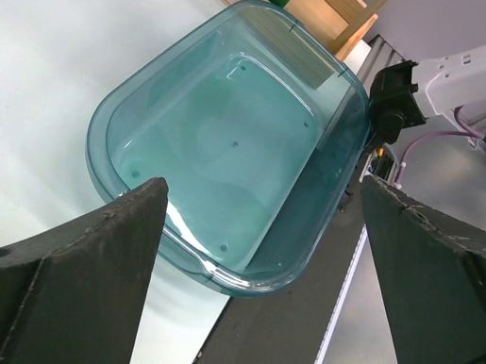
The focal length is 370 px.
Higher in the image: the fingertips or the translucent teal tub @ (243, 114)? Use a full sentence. In the image, the translucent teal tub @ (243, 114) appears higher than the fingertips.
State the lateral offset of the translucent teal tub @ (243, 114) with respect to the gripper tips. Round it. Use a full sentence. The off-center distance of the translucent teal tub @ (243, 114) from the gripper centerline is 3 centimeters left.
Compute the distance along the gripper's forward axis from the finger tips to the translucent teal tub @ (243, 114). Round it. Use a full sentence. The approach-axis offset between the TCP and the translucent teal tub @ (243, 114) is 28 centimeters.
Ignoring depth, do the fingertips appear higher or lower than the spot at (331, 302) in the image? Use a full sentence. The fingertips are higher in the image.
